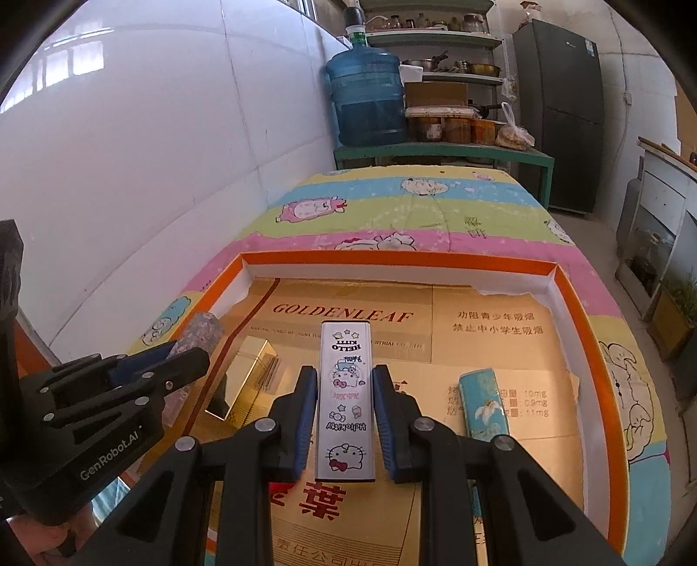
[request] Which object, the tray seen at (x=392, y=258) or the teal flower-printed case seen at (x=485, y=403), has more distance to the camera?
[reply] The tray
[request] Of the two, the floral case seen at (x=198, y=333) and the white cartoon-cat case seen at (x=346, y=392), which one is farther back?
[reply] The floral case
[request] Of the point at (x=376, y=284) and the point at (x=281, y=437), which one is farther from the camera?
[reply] The point at (x=376, y=284)
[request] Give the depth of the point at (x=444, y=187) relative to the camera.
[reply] 42.0 centimetres
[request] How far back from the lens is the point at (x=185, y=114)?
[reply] 25.0 centimetres
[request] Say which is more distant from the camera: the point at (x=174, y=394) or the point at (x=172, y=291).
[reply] The point at (x=172, y=291)
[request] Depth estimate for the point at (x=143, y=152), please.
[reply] 20.8 centimetres
